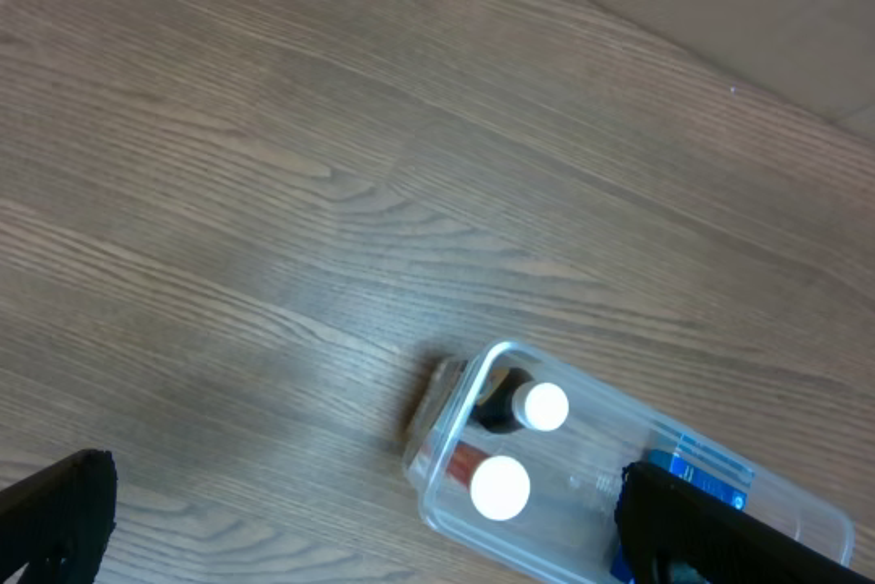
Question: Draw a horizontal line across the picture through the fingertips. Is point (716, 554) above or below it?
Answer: below

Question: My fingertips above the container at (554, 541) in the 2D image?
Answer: yes

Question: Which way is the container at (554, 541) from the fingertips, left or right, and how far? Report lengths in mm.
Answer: right 161 millimeters

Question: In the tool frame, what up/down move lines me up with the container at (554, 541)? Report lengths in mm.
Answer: down 311 millimeters

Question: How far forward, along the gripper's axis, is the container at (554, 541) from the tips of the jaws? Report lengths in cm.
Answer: 23.6 centimeters

